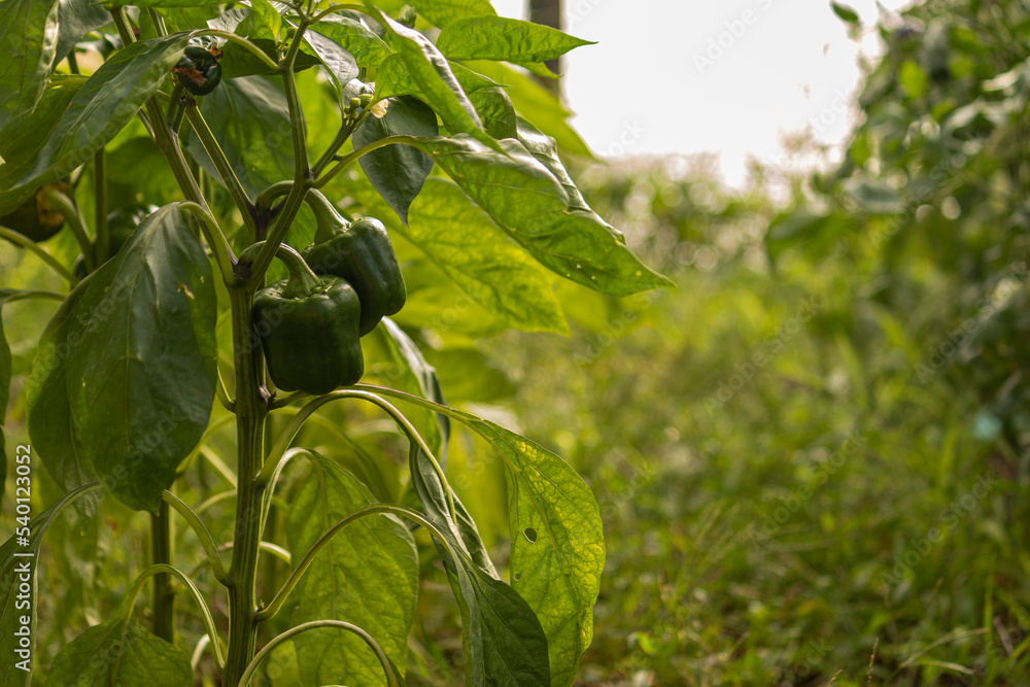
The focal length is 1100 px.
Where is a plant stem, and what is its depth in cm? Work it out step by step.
Location: (163, 578)
Edge pixels: (161, 502), (166, 641)
Apparent span = √((166 − 161)² + (641 − 502)²) = 139 px
True span ≈ 10.9 cm
Distance = focal length × true span / apparent span = 1100 × 10.9 / 139 = 86.3 cm
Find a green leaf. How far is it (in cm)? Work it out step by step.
Location: (143, 358)
Edge pixels: (125, 501), (165, 207)
Apparent span = √((165 − 125)² + (501 − 207)²) = 297 px
True span ≈ 16.5 cm
Distance = focal length × true span / apparent span = 1100 × 16.5 / 297 = 61.1 cm
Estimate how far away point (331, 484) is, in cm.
81.0
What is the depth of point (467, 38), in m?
0.68
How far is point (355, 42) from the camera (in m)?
0.69
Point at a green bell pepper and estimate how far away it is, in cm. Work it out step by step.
Location: (356, 260)
Edge pixels: (308, 192), (395, 313)
Apparent span = √((395 − 308)² + (313 − 192)²) = 149 px
True span ≈ 9.6 cm
Distance = focal length × true span / apparent span = 1100 × 9.6 / 149 = 70.9 cm
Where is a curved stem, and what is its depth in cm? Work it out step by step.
Location: (298, 163)
Edge pixels: (259, 282), (304, 21)
Apparent span = √((304 − 259)² + (282 − 21)²) = 265 px
True span ≈ 16.0 cm
Distance = focal length × true span / apparent span = 1100 × 16.0 / 265 = 66.4 cm
